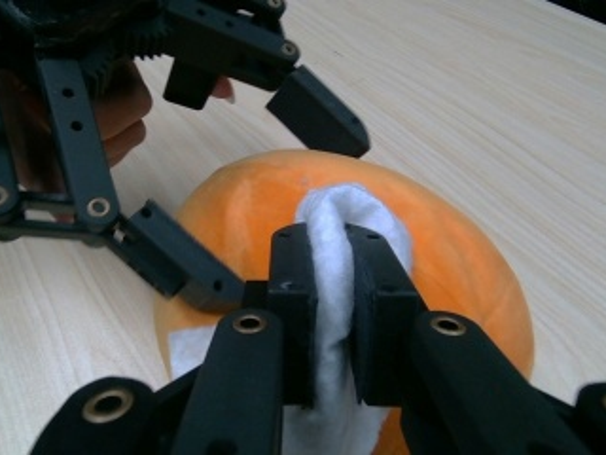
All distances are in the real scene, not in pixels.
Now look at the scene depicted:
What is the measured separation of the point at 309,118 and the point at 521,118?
0.233 meters

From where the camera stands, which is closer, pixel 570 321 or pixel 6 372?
pixel 6 372

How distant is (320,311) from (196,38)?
0.108 meters

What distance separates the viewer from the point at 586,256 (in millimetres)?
244

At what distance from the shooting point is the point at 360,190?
0.364 feet

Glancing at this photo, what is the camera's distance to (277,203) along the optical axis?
0.384ft

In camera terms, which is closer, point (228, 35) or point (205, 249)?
point (205, 249)

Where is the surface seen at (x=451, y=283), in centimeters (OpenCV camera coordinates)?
(4.0, 1.5, 11.4)

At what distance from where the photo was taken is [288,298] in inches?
2.86

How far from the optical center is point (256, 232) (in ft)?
0.363

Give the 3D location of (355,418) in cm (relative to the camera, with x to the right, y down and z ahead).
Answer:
(1.1, 4.0, 8.7)

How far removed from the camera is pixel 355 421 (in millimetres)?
87

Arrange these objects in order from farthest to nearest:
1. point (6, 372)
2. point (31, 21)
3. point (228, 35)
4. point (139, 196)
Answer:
point (139, 196) > point (6, 372) > point (228, 35) > point (31, 21)

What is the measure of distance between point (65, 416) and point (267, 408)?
2.6cm

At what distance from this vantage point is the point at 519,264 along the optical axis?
237mm

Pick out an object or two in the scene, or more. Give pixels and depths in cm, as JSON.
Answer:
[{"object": "ball", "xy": [453, 275], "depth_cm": 11.6}, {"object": "folded white wipe", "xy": [338, 217], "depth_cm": 9.7}]

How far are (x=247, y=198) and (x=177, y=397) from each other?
66mm

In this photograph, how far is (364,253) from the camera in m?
0.087
